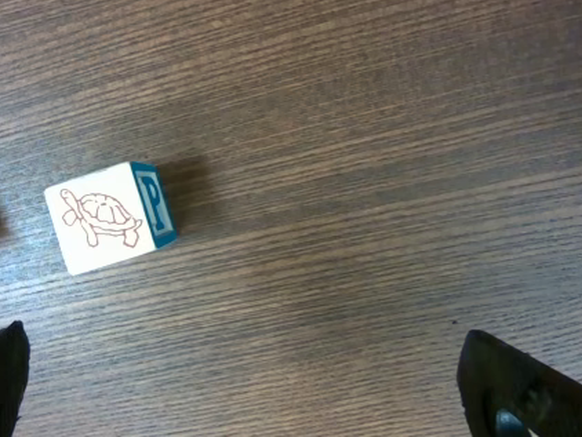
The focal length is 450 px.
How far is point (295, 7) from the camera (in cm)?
16.6
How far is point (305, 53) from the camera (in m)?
0.17
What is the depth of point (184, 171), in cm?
17.0
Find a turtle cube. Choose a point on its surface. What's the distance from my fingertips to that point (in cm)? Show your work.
Where the fingertips would meet: pixel (243, 351), depth ≈ 9.5 cm
Turtle cube: pixel (108, 204), depth ≈ 14.2 cm
Ahead = object depth - fingertip depth = 14.2 - 9.5 = 4.7 cm
Right of the fingertips ≈ -4.3 cm
Down from the fingertips ≈ -2.9 cm
Total distance = √(ahead² + right² + down²) = √(4.7² + (-4.3)² + (-2.9)²) = 7.0 cm
